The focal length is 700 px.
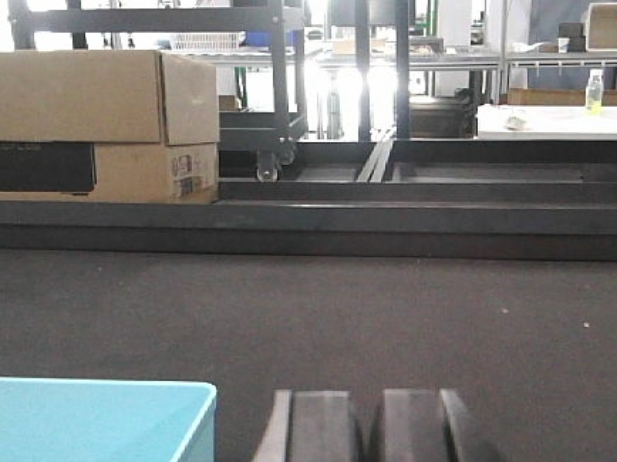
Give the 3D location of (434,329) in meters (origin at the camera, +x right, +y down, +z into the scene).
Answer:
(0.144, 0.113, 0.790)

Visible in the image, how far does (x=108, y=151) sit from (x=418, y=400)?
101.6cm

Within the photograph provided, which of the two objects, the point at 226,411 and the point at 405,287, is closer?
the point at 226,411

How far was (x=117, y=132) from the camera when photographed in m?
1.05

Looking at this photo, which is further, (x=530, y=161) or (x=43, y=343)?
(x=530, y=161)

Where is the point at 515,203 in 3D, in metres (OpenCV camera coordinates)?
(0.363, -0.047, 1.212)

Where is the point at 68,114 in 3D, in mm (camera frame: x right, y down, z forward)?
(-344, -168, 1054)

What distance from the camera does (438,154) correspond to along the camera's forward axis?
1.91 meters

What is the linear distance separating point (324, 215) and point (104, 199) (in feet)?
1.11

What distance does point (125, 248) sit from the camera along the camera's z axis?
3.529 ft

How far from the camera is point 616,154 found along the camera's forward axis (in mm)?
1834

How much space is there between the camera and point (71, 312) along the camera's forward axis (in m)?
0.88

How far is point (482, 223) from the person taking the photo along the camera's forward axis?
3.155 feet

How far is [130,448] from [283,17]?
4.183 feet

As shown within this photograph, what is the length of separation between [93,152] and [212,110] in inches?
9.67

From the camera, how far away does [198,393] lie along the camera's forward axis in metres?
0.51

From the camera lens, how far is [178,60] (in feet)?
3.55

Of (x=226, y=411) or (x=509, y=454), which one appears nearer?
(x=509, y=454)

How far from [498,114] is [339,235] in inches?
55.30

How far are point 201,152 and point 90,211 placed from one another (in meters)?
0.22

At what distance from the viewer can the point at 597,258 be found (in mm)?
953

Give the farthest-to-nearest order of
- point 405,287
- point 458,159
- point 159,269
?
point 458,159 > point 159,269 > point 405,287

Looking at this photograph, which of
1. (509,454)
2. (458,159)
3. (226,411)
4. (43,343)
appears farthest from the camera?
(458,159)
